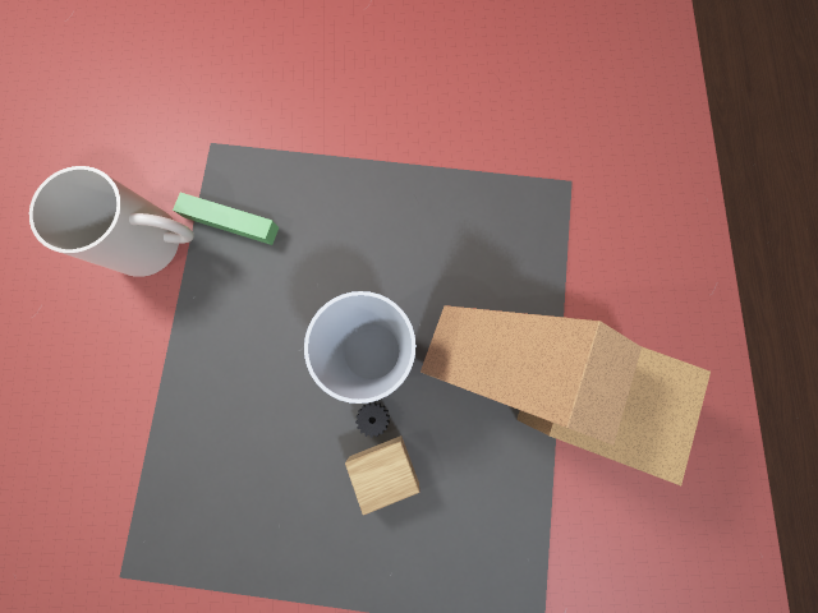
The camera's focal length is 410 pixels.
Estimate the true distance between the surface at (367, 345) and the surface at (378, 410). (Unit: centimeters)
6.4 cm
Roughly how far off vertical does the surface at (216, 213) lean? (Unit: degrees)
90 degrees
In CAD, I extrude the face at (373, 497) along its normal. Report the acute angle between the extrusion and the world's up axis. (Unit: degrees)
0 degrees
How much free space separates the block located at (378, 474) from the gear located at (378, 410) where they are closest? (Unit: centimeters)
0.9 cm
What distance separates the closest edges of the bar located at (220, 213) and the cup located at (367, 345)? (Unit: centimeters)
11.9 cm
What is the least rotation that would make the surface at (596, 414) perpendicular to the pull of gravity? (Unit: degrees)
33 degrees
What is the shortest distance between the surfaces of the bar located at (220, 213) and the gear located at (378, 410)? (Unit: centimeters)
19.0 cm
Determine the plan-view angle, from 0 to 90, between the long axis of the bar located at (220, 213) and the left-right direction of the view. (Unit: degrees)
18 degrees
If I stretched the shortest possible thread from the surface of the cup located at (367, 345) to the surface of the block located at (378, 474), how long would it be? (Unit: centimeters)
5.1 cm
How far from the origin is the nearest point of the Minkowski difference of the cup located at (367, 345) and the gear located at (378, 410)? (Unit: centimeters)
1.6 cm
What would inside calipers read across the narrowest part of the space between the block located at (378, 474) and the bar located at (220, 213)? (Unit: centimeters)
22.7 cm
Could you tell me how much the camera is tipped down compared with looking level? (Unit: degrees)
81 degrees
